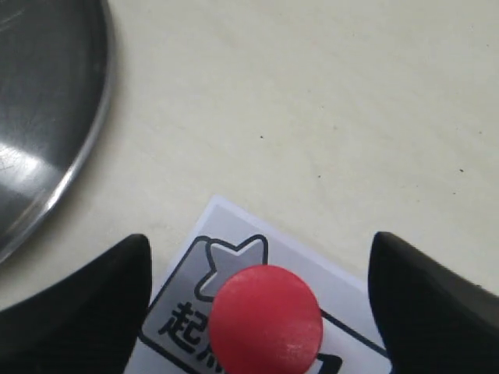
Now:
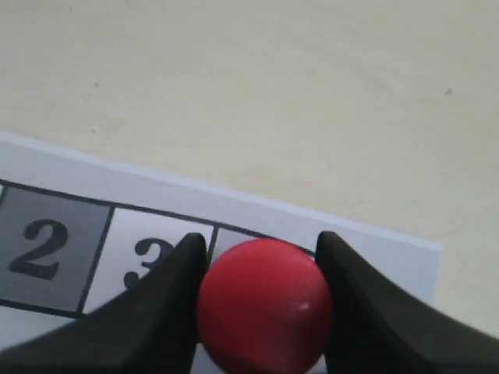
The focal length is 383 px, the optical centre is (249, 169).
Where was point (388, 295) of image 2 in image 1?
on the gripper
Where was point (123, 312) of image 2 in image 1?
on the gripper
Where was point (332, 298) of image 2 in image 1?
on the gripper
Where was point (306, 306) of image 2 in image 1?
moved
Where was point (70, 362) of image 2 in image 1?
on the gripper
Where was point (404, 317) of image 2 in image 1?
on the gripper
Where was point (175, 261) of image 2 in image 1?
on the gripper
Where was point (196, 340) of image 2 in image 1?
on the gripper
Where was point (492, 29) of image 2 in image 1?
out of view
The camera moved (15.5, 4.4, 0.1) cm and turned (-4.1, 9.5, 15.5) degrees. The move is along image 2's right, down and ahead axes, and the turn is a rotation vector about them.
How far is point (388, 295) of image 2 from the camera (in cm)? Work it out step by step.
Match in image 1: it moves with the camera, so can't triangulate
Depth ≈ 8.0 cm
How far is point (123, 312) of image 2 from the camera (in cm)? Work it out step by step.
Match in image 1: it moves with the camera, so can't triangulate
Depth ≈ 7.2 cm
